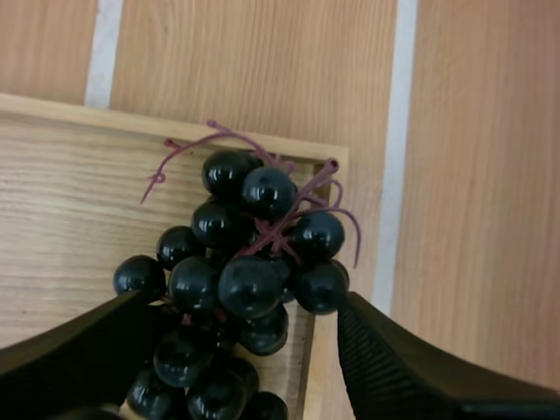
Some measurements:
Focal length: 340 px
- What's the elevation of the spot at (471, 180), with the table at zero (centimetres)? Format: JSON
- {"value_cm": 0.0}
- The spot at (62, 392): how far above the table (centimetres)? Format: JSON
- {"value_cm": 10.6}
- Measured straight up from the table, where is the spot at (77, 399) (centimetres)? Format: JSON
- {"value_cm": 10.1}
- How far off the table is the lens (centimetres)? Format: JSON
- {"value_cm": 18.4}
